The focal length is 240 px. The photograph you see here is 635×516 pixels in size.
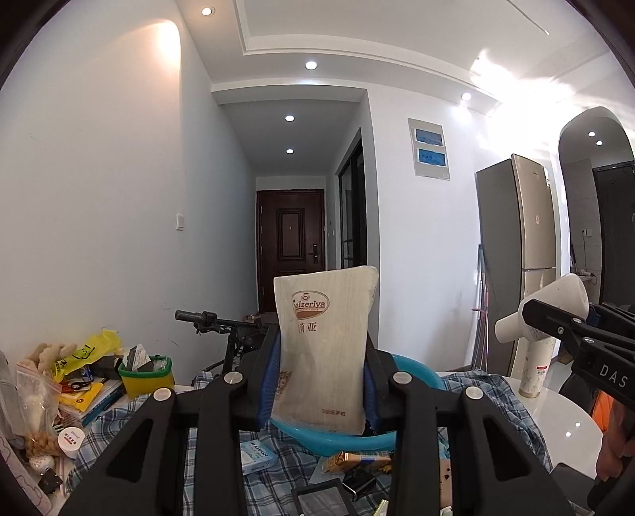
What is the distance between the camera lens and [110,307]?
0.643 meters

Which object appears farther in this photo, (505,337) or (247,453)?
(247,453)

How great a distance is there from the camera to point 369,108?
61.94 inches

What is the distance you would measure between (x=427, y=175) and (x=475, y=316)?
1.234 metres

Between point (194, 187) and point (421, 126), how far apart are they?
5.838 feet

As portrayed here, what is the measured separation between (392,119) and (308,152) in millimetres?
1757

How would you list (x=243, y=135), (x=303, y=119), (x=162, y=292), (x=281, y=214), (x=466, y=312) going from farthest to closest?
1. (x=281, y=214)
2. (x=243, y=135)
3. (x=303, y=119)
4. (x=466, y=312)
5. (x=162, y=292)

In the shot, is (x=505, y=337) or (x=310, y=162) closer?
(x=505, y=337)

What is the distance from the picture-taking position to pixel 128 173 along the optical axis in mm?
716

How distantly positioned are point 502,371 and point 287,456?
6.129 feet

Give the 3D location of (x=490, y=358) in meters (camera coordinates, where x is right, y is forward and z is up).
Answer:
(1.423, 1.536, -0.744)

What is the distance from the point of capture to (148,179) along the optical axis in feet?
2.873

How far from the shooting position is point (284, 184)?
419.8 cm

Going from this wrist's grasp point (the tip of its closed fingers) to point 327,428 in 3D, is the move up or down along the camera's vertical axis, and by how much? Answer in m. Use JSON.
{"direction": "down", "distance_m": 0.033}

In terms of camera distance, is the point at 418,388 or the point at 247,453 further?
the point at 247,453

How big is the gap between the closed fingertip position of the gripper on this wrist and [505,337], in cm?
15.8

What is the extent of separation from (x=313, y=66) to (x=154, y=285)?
1.804 metres

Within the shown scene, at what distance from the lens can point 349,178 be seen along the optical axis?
9.186 feet

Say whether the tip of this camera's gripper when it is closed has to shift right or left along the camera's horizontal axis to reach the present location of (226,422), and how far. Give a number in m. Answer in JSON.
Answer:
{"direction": "left", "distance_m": 0.025}

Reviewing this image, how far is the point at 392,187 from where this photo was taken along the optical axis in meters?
1.616

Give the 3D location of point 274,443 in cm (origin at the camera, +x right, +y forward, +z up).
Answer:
(-7.4, 33.5, -30.1)

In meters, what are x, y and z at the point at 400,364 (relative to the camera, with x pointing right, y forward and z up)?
(0.190, 0.505, -0.219)

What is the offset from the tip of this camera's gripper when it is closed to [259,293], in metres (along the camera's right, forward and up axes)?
(-1.031, 4.151, -0.413)

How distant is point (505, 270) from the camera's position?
143.0 cm

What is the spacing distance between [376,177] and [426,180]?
0.406m

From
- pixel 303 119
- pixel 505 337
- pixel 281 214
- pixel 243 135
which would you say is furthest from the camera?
pixel 281 214

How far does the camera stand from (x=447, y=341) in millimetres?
1739
